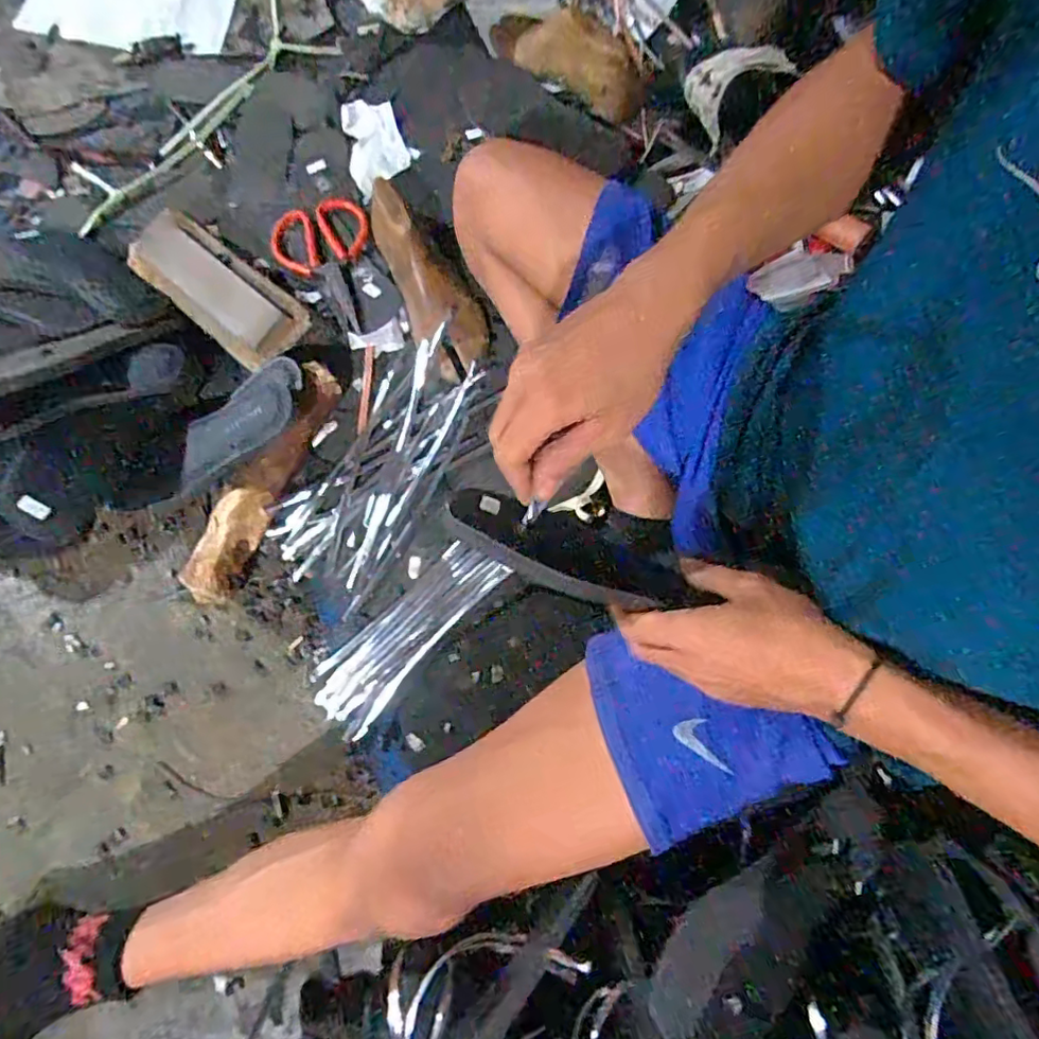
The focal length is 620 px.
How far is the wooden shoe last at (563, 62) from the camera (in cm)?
76.4
